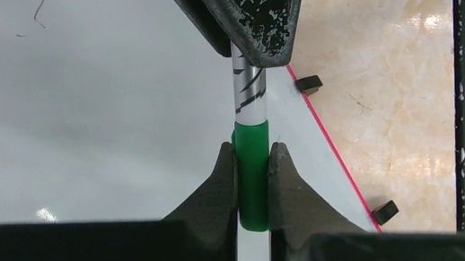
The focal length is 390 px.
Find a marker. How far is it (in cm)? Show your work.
Pixel: (250, 125)
Opposite edges: (231, 138), (267, 136)
Size in pixels = sqrt((267 - 231)^2 + (138 - 136)^2) = 36 px
Actual size ≈ 1.1 cm
Distance = focal length * actual size / size in pixels = 390 * 1.1 / 36 = 11.9 cm
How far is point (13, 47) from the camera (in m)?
0.214
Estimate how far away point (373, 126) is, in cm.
40.2
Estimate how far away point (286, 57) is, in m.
0.111
